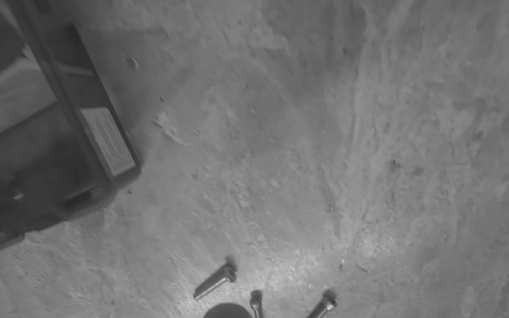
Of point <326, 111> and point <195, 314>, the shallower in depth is point <326, 111>.
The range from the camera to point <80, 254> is 19.9 cm.
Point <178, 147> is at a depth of 17.8 cm.
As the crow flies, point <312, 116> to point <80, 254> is 19.2 cm.
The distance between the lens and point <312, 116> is 16.9 cm.
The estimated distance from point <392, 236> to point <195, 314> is 14.8 cm.
